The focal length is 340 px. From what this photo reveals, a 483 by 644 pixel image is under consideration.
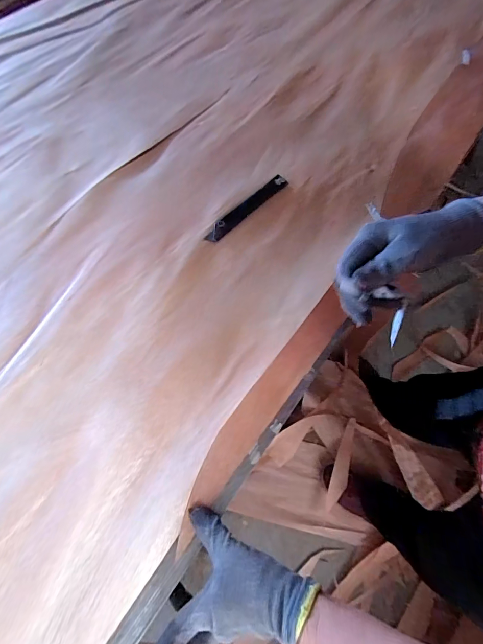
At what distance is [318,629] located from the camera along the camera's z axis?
303 mm

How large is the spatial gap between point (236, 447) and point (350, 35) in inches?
37.91

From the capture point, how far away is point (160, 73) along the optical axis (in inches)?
24.43

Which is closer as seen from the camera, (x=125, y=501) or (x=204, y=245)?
(x=125, y=501)

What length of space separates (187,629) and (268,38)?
995 mm

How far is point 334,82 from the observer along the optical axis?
640 mm

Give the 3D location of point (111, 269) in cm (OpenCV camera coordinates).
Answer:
(-17.6, -7.3, 44.6)

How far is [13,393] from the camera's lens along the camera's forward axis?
1.288 feet

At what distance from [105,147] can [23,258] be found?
24.0 centimetres

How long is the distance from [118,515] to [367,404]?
90.3cm

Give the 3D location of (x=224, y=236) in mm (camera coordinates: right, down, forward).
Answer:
(-25, -126, 479)

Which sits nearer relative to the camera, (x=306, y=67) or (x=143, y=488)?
(x=143, y=488)

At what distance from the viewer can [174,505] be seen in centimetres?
38.2

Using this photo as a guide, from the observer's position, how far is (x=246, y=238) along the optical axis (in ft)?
1.590

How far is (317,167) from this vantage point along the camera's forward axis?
54.9 cm

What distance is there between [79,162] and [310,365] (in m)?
0.487

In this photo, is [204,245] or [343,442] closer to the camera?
[204,245]

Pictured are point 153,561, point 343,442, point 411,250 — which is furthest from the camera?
point 343,442

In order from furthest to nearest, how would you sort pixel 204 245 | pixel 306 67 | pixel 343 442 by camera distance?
pixel 343 442 → pixel 306 67 → pixel 204 245

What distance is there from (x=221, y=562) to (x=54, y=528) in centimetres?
17.2

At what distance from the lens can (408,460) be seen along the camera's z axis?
103.7 centimetres

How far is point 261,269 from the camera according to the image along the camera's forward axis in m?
0.477

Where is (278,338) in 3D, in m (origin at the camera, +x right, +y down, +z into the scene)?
(0.047, 0.018, 0.444)
